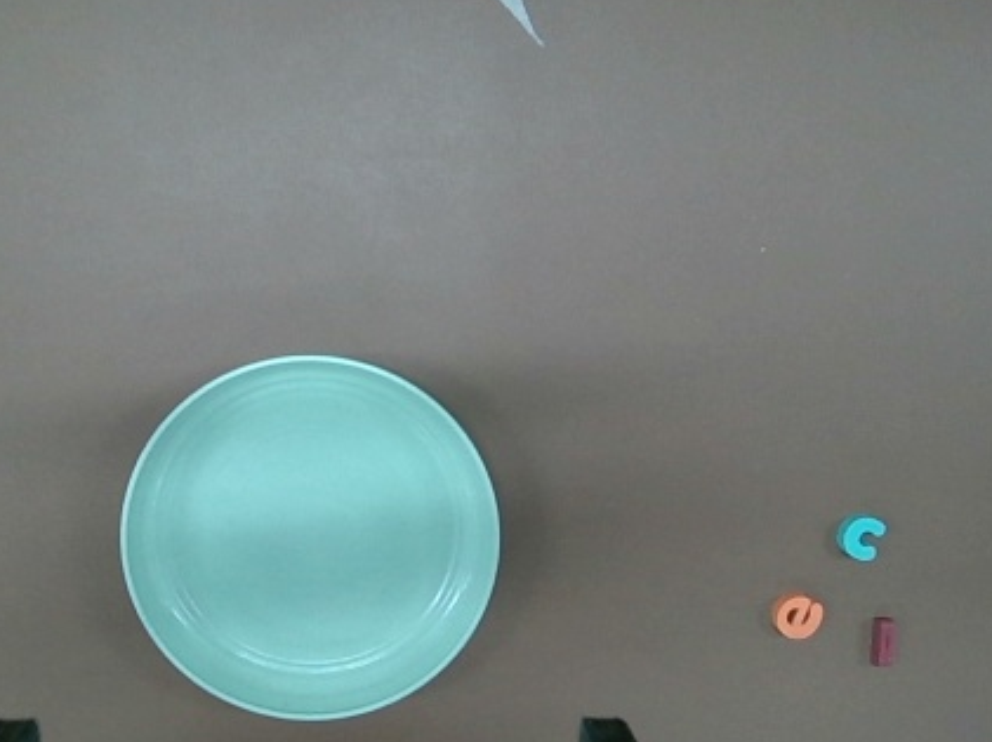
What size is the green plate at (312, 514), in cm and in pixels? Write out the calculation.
True size ≈ 19.7 cm
Opposite edges: (123, 538), (498, 538)
Size in the image = 498 - 123 = 375 px
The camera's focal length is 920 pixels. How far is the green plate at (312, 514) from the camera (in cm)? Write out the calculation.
Depth = focal length · true size / size in the image = 920 · 19.7 / 375 = 48.3 cm
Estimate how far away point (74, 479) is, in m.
0.496
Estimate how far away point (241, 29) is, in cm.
46.1
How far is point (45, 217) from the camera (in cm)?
47.4
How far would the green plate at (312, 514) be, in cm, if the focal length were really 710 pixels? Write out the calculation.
Depth = focal length · true size / size in the image = 710 · 19.7 / 375 = 37.3 cm
